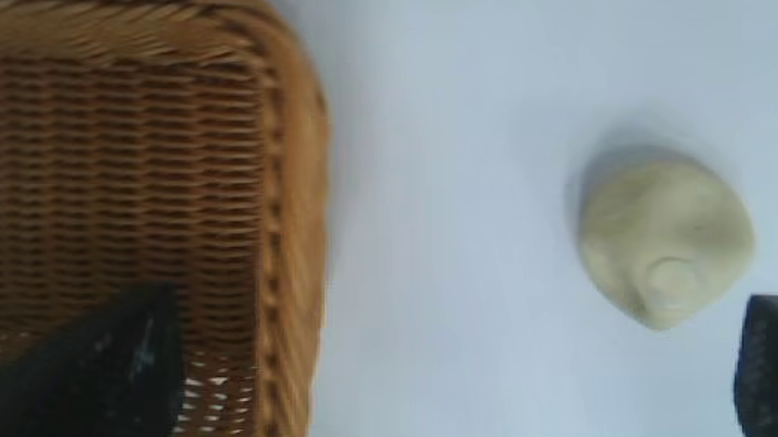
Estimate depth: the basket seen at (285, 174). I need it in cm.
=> Approximately 21.8 cm.
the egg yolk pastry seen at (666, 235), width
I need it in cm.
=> Somewhere near 6.1 cm.
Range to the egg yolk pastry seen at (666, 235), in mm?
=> 257 mm, roughly.
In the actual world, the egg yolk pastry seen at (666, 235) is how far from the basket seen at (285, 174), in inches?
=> I get 5.0 in.
